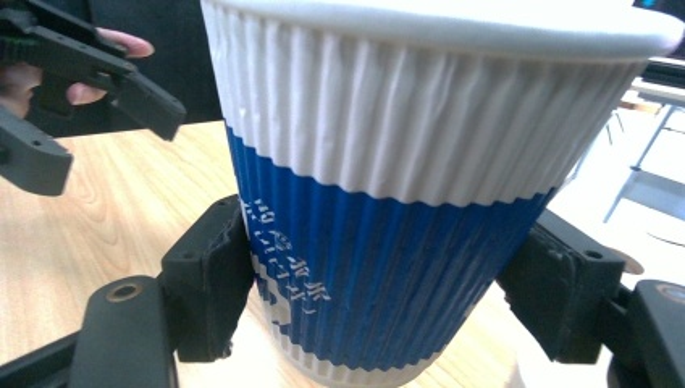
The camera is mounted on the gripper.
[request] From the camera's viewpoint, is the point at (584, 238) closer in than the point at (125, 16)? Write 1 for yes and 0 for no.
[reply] 1
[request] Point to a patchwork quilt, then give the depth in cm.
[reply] I don't see a patchwork quilt.
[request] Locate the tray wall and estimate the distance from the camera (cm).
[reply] I'd need a view that shows the tray wall, and this one doesn't.
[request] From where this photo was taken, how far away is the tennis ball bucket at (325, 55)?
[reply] No tennis ball bucket in view, so I can't say.
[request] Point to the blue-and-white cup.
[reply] (388, 201)
